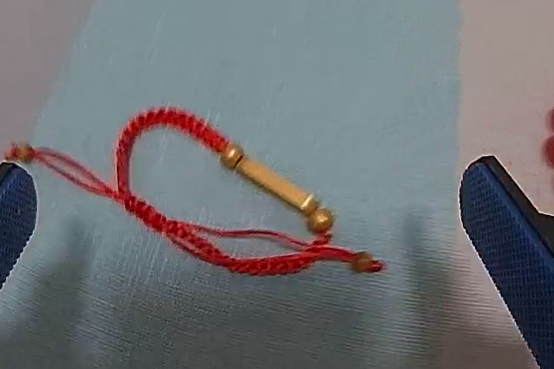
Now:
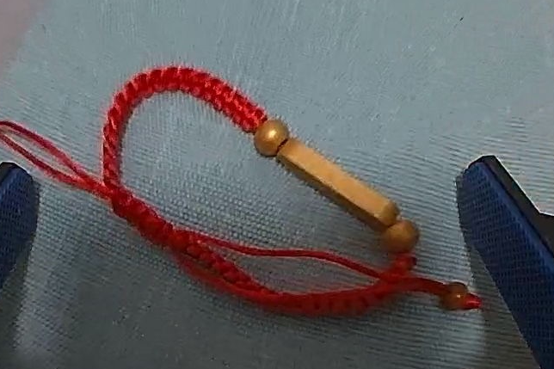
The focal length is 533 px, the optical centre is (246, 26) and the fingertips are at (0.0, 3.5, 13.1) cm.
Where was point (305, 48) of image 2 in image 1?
[258, 91]
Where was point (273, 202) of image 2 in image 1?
[235, 199]
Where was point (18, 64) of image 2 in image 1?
[50, 106]
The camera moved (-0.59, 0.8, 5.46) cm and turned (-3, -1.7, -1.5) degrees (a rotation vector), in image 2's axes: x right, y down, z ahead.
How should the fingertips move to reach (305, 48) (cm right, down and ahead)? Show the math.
Same point in image 1: (258, 91)
Lens distortion: small
Corrected for the turn = (258, 91) rotated by (3, 1.7, 1.5) degrees = (272, 63)
Parallax in x = 272 - 305 = -33 px
Pixels from centre = 272 - 246 = 26 px
Depth = (focal length × move right - pixels from centre × move ahead) / parallax = (533 × (-0.59) - 26 × 5.46) / (-33) = (-314.47 - 141.96) / (-33) = -456.43 / (-33) = 13.8 cm
Right of the camera = (x - centre x) × depth / focal length = (305 - 246) × 13.8 / 533 = 1.5 cm
Down from the camera = (y - centre y) × depth / focal length = (48 - 26) × 13.8 / 533 = 0.6 cm
Offset = (right, down, depth) - fingertips = (1.5, 0.6, 13.8) - (0.0, 3.5, 13.1) = (1.5, -2.9, 0.7) cm
Would the fingertips close on that exact spot? no
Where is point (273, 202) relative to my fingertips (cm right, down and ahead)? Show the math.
Same point in image 1: (235, 199)
Lens distortion: too large to triangulate
Depth ≈ 11.4 cm
Right of the camera = (x - centre x) × depth / focal length = (273 - 246) × 11.4 / 533 = 0.6 cm
Down from the camera = (y - centre y) × depth / focal length = (202 - 26) × 11.4 / 533 = 3.8 cm
Offset = (right, down, depth) - fingertips = (0.6, 3.8, 11.4) - (0.0, 3.5, 13.1) = (0.6, 0.3, -1.7) cm
Would the fingertips close on that exact spot? yes
